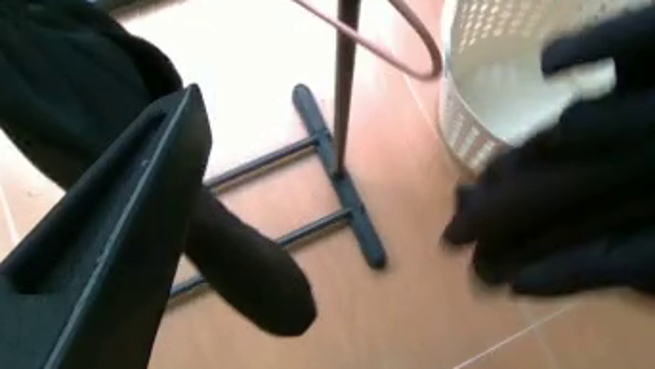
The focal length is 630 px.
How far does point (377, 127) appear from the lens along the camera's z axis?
128.4 centimetres

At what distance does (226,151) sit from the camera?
1285 millimetres

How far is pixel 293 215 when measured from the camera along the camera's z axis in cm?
124.8

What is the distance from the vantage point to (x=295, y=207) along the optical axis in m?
1.25

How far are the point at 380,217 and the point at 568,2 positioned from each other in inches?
21.61

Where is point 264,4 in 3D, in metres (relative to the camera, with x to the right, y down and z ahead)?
(-0.137, -0.398, 1.364)

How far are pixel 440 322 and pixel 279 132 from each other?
1.620ft

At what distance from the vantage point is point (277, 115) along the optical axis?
1301 mm

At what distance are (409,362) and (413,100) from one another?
524 mm

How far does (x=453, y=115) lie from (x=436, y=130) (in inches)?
7.28

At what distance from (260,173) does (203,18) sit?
37.7 cm

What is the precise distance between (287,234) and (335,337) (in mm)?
215

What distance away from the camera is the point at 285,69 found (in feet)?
4.34

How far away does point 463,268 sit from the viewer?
120.5 centimetres

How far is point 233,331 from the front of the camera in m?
1.20

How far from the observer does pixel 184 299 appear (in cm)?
121.5

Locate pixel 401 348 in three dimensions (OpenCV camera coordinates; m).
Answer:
(0.142, 0.306, 1.174)

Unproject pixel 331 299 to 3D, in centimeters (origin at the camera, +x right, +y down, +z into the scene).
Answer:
(1.1, 21.6, 120.2)
